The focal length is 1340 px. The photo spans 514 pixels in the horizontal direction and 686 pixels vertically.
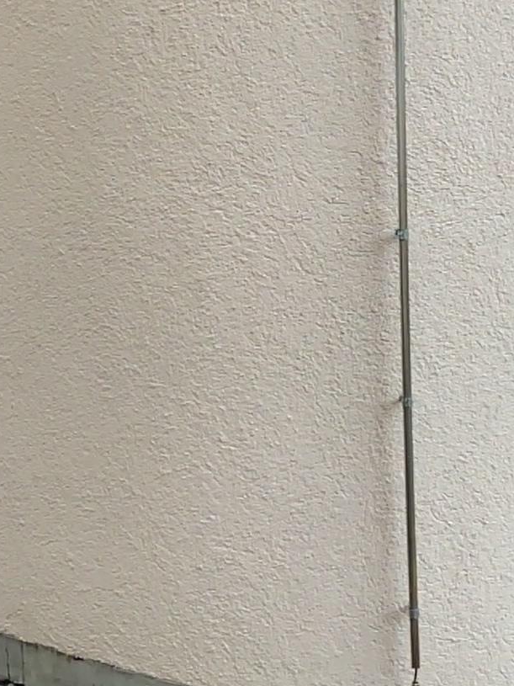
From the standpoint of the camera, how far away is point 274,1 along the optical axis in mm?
3132

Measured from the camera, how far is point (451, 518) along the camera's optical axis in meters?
3.33

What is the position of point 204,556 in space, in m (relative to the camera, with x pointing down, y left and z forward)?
(0.53, 0.13, 3.41)

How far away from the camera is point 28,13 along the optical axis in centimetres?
336

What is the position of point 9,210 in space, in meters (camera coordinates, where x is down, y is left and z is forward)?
(-0.35, 0.64, 3.48)

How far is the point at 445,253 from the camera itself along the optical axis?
10.5 feet

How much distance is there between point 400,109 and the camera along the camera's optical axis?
313 centimetres

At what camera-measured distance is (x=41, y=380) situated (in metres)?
3.52

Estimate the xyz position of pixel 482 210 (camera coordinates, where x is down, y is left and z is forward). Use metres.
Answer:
(-0.32, -0.55, 3.22)

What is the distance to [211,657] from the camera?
346 centimetres

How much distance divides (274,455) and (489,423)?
53 cm

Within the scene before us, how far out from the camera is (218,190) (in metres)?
3.24

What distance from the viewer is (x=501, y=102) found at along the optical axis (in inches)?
126
